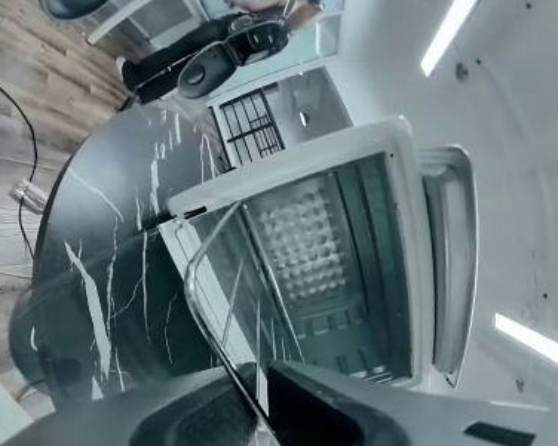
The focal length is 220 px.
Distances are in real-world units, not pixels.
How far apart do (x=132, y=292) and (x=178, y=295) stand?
0.063 metres

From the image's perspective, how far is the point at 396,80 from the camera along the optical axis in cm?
309.8

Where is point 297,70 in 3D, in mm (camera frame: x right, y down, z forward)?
(338, -2528, 3423)

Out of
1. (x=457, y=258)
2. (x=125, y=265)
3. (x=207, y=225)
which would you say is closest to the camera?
(x=125, y=265)

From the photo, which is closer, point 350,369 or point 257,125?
point 350,369

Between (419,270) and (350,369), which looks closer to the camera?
(419,270)

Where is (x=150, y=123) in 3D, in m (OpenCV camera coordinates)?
(-0.172, -0.142, 0.272)

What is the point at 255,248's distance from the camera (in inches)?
17.12

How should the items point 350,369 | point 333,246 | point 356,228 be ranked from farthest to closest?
point 333,246 > point 356,228 > point 350,369

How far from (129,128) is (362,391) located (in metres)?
0.310

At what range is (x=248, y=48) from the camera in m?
1.440

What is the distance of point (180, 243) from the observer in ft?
0.679

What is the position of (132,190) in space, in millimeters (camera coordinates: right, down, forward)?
(-144, -36, 198)

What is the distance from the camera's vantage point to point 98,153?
164 mm

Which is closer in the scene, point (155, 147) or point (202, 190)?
point (202, 190)

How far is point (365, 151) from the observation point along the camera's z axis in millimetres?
199

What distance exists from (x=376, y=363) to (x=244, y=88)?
4089 millimetres

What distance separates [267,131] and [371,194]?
378.6 cm

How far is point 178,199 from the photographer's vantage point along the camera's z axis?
0.212 meters

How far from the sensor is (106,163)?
0.171 metres

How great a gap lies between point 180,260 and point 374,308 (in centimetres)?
38.3

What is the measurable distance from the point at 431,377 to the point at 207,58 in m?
1.981

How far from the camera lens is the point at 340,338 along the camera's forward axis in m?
0.390
